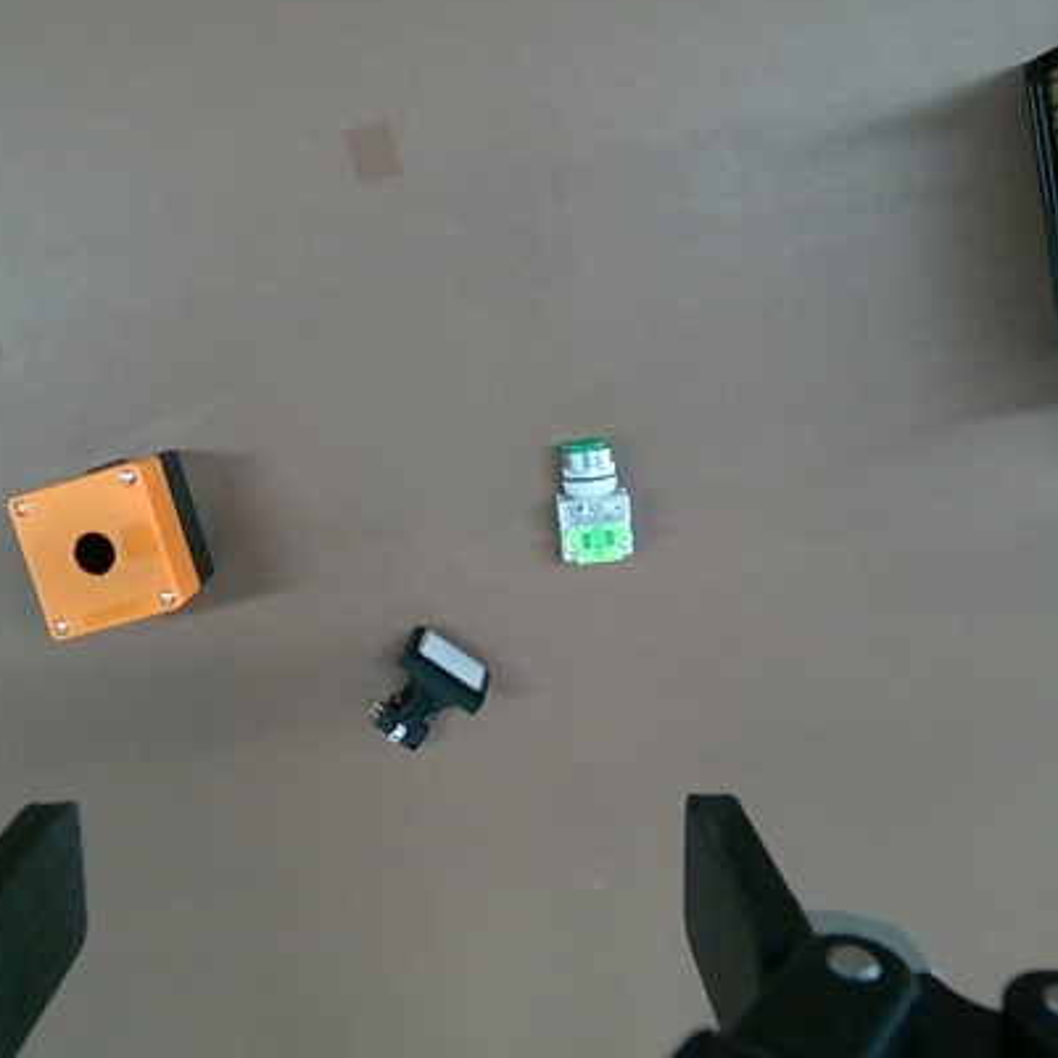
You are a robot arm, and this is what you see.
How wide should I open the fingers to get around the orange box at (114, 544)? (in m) 0.086
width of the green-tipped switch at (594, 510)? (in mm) 37
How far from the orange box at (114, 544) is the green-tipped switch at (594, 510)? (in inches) 9.6
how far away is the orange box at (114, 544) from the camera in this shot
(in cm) 50.9
